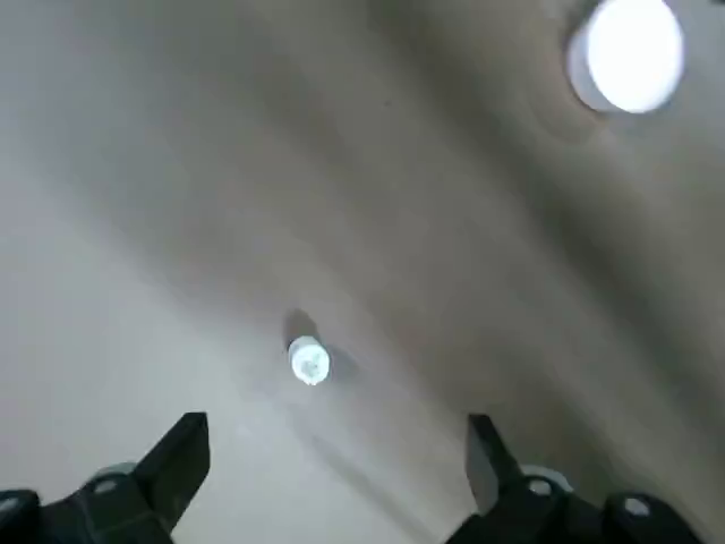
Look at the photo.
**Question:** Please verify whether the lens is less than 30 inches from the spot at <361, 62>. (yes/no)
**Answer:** Yes.

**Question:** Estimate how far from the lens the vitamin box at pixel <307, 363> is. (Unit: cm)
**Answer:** 39.4 centimetres.

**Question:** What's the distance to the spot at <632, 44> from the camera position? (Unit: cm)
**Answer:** 44.1 centimetres.

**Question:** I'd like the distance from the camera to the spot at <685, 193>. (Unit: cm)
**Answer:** 54.3 centimetres.

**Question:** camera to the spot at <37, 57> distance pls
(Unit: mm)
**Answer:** 351 millimetres.

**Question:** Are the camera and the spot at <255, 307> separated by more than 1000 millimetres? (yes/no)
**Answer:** No.

